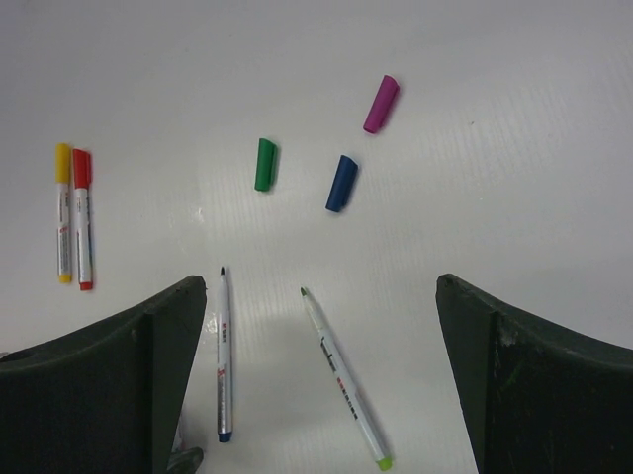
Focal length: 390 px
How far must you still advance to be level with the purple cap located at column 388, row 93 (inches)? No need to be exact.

7 in.

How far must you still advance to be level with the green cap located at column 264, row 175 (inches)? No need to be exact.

6 in.

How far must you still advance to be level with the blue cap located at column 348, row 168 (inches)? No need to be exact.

6 in.

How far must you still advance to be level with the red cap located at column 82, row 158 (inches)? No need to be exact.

9 in.

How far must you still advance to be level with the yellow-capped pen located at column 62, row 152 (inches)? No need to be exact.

9 in.

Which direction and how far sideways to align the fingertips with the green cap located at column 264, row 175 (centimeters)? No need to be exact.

5 cm left.

